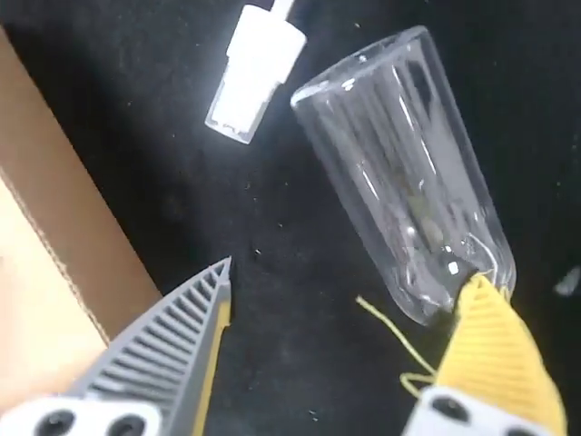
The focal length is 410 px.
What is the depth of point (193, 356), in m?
0.093
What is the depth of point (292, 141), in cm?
16.3
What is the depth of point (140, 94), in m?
0.167
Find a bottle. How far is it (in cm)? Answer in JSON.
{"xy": [408, 173], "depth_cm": 15.3}
